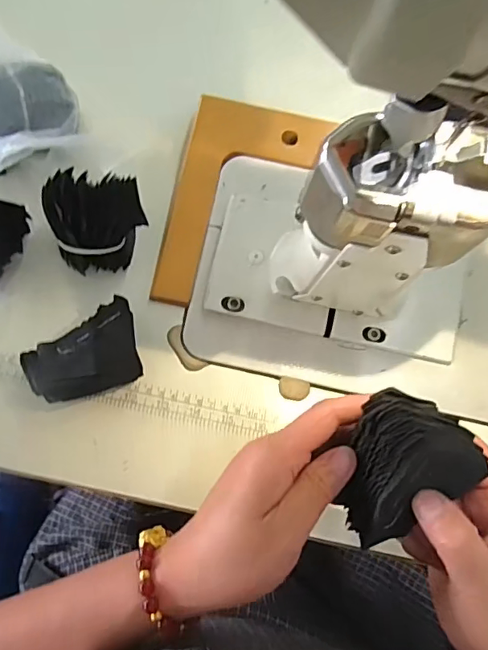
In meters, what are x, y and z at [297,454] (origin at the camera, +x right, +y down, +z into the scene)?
(0.027, 0.067, 0.257)

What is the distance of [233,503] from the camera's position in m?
0.241

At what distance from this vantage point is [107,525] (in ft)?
1.619

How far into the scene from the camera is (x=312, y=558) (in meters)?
0.525

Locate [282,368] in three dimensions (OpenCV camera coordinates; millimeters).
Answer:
(30, 35, 397)

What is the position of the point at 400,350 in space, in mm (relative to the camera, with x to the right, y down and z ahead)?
(122, 21, 399)

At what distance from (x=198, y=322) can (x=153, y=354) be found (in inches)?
1.70

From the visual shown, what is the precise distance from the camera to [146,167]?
0.448 m

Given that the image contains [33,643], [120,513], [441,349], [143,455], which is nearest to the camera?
[33,643]

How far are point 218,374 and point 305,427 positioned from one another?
0.141 m

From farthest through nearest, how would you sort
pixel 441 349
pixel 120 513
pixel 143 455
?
1. pixel 120 513
2. pixel 441 349
3. pixel 143 455

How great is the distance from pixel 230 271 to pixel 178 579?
239 mm

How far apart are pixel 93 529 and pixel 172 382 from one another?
0.716ft

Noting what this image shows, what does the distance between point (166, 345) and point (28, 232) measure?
14.6 cm

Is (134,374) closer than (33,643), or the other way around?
(33,643)

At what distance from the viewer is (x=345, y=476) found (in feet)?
0.855

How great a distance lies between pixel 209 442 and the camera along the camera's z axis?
0.371 m

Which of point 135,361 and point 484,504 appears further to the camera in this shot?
point 135,361

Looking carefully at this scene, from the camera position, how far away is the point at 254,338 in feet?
1.313

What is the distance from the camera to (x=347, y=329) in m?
0.402

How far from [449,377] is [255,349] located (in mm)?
156

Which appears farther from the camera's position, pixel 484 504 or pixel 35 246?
pixel 35 246

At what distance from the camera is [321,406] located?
270 mm
